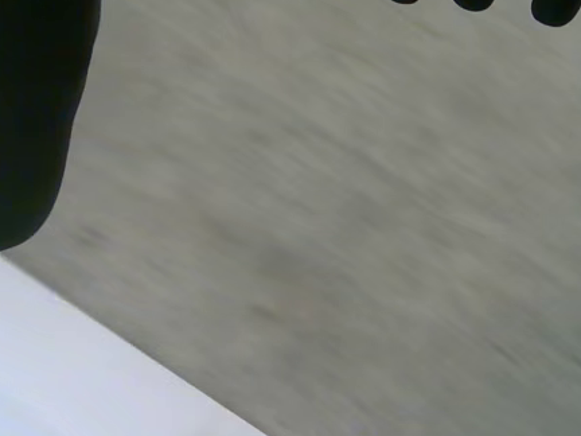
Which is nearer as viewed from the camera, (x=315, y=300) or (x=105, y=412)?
(x=105, y=412)

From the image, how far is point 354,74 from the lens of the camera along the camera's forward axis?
532 mm

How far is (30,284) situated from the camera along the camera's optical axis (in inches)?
22.60

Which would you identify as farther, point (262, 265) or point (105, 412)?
point (262, 265)

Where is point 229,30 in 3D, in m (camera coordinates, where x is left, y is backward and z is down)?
(0.063, -0.543, -0.195)

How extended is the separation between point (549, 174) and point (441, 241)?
126 millimetres

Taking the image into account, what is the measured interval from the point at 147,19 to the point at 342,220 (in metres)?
0.294

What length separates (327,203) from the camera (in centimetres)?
54.7

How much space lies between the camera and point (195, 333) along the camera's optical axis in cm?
57.6

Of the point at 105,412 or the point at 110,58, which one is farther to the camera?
the point at 110,58

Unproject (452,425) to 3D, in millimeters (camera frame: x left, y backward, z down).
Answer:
(-168, -552, 214)

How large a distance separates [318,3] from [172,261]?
0.309 m

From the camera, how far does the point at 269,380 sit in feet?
1.873

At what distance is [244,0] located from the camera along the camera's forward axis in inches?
21.19

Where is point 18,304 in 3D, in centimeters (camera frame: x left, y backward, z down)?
(26.3, -52.4, 8.3)

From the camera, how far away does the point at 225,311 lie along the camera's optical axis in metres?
0.570

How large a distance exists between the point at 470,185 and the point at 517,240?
0.073m

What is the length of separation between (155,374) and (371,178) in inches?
11.77

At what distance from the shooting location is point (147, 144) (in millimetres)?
564

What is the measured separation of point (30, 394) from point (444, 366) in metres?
0.381

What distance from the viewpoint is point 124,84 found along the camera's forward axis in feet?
1.840
